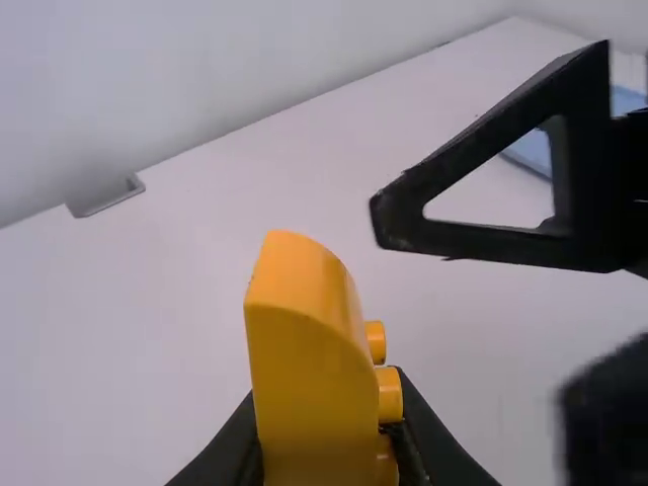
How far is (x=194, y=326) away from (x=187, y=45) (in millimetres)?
275

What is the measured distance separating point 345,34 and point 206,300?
40.0 cm

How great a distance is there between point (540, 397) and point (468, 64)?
0.519 meters

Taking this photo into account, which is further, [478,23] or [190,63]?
[478,23]

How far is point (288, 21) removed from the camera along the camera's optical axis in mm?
444

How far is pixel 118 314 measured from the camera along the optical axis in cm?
28.7

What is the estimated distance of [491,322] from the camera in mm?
301

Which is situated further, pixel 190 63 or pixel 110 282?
pixel 190 63

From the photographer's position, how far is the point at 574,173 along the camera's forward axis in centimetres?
11.2

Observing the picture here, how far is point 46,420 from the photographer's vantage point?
0.776ft

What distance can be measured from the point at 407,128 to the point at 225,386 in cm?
35.8

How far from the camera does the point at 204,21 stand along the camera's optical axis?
379 mm

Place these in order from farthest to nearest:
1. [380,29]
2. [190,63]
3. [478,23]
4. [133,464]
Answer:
[478,23], [380,29], [190,63], [133,464]

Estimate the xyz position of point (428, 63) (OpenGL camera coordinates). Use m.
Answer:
(0.147, 0.281, -0.601)

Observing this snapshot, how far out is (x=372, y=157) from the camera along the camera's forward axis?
0.431 metres

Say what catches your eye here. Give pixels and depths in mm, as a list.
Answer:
- curved yellow block (311, 375): 58 mm

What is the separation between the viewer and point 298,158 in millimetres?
422

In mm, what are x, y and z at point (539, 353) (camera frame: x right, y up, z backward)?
(150, -78, -286)
